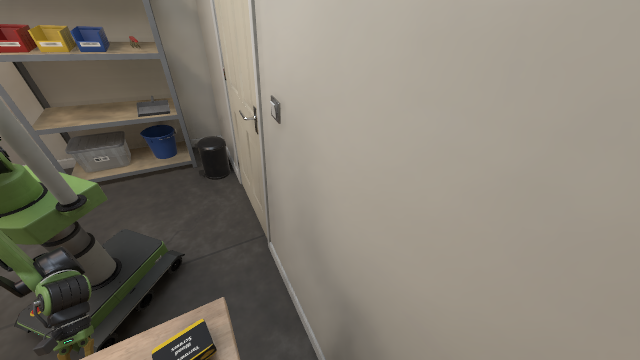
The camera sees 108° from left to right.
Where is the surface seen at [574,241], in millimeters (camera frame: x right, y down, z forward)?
(264, 64, 242)

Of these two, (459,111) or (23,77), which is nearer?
(459,111)

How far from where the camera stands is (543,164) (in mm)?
249

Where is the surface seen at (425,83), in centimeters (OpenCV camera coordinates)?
(15.5, -14.2, 34.5)

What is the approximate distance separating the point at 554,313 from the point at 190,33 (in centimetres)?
285.1

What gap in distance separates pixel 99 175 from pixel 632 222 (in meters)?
2.980

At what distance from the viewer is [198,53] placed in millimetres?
2296

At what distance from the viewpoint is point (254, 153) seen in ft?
4.980

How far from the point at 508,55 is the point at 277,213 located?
1.225 m

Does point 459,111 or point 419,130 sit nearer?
point 459,111

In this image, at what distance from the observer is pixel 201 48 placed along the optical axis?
228.4 centimetres

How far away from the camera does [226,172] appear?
2401 mm

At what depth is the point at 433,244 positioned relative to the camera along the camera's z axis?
0.406 m

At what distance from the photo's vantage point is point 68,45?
161.1 centimetres

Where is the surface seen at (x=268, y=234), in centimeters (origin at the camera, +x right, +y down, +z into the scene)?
(-37.0, 39.1, 168.0)

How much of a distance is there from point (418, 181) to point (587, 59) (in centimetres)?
23.3

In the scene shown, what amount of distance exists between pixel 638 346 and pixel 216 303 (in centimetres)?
74.2

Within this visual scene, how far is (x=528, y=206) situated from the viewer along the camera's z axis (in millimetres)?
270

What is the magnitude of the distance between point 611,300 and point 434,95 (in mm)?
289

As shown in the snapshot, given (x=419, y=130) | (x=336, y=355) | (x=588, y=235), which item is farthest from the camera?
(x=336, y=355)

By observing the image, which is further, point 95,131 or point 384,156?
point 95,131

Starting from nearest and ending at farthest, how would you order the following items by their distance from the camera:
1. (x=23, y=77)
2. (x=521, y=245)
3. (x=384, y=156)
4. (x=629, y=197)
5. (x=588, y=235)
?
(x=629, y=197) → (x=588, y=235) → (x=521, y=245) → (x=384, y=156) → (x=23, y=77)

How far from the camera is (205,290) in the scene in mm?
1517
